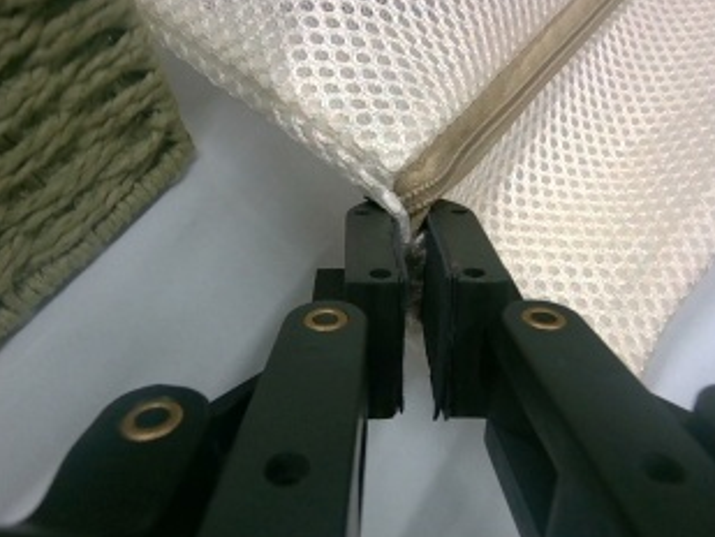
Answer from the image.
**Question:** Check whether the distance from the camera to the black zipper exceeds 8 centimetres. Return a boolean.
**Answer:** I can't tell, because I don't see any black zipper.

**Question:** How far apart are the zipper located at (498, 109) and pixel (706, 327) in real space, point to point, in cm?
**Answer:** I get 7.8 centimetres.

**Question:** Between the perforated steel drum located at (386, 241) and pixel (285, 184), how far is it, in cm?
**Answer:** I don't see any perforated steel drum in this image.

